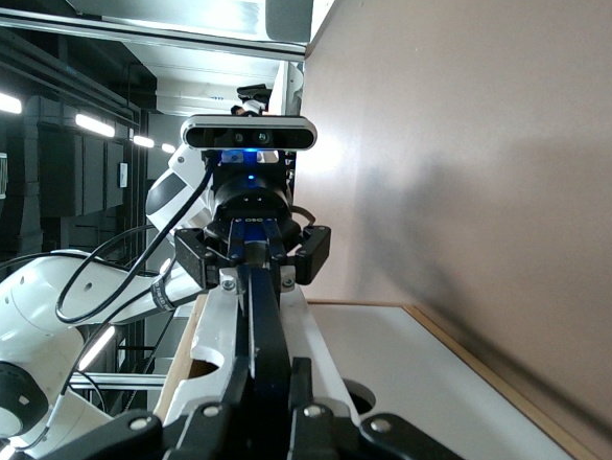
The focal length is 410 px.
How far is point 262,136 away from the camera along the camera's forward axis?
328mm

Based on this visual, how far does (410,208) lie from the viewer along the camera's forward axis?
16.71 inches

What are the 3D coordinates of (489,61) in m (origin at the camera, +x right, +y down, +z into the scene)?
(0.136, -0.125, 0.300)

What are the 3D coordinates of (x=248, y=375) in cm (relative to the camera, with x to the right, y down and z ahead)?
(-2.1, 5.2, 14.2)

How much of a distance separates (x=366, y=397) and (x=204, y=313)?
116mm

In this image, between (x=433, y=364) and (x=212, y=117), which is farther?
(x=212, y=117)

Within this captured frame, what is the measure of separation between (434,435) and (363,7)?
66.2cm

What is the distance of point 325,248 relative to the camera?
329 millimetres

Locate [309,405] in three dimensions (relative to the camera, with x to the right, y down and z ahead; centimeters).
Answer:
(0.1, 5.3, 12.2)

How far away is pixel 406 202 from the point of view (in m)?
0.438

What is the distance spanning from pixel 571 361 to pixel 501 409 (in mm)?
44

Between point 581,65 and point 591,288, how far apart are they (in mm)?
118

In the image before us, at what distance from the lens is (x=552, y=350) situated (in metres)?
0.220

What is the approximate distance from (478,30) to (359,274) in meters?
0.352

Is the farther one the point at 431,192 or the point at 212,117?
the point at 431,192

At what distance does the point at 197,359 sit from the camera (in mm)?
232

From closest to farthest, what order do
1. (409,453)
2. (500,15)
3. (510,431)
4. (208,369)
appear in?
(409,453) < (510,431) < (208,369) < (500,15)

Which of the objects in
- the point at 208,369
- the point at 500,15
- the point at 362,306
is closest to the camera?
the point at 208,369

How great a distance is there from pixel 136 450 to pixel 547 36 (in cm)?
29.1

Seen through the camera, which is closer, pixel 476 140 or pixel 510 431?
pixel 510 431

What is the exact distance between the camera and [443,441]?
18.3 centimetres

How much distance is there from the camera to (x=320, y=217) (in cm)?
90.7

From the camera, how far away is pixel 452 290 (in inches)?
12.96
